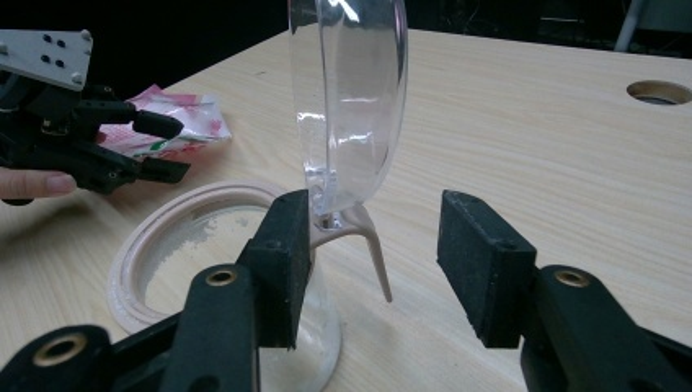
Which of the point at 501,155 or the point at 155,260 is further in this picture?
the point at 501,155

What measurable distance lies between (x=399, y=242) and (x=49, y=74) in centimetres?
24.7

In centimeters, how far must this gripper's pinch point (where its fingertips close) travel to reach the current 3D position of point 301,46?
7.3

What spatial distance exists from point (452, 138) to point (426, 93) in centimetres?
8.9

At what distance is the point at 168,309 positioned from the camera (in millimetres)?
230

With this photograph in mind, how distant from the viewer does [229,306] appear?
61 millimetres

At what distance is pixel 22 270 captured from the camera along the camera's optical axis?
279mm

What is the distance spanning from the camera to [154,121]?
33.3 centimetres

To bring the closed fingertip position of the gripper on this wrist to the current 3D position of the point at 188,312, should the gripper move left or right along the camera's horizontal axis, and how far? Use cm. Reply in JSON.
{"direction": "left", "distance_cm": 3.5}

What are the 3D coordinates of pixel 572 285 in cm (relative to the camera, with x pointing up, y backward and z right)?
(-1.6, -6.6, 4.3)

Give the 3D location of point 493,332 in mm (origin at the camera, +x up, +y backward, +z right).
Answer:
(-30, -77, 33)

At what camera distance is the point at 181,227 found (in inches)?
6.43

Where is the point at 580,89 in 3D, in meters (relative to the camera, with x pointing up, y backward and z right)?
(0.108, -0.352, 0.236)

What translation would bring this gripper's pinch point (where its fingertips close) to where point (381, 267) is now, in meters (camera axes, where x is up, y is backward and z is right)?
(-0.025, -0.057, 0.008)

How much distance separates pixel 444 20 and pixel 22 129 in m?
1.696

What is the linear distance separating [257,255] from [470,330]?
15.9cm

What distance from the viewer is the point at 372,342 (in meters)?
0.194

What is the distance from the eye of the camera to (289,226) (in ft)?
0.268

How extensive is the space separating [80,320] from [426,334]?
22.4 centimetres

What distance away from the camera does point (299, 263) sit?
3.20 inches

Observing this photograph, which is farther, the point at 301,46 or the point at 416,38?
the point at 416,38

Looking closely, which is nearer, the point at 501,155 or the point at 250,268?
the point at 250,268

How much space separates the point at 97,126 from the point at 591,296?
0.355 m

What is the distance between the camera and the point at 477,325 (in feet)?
0.263

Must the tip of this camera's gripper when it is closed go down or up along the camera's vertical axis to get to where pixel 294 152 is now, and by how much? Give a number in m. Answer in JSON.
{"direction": "up", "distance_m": 0.051}

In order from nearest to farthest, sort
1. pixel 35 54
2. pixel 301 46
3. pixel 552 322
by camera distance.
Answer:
1. pixel 552 322
2. pixel 301 46
3. pixel 35 54

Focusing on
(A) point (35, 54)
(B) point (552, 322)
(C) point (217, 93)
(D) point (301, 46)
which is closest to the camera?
(B) point (552, 322)
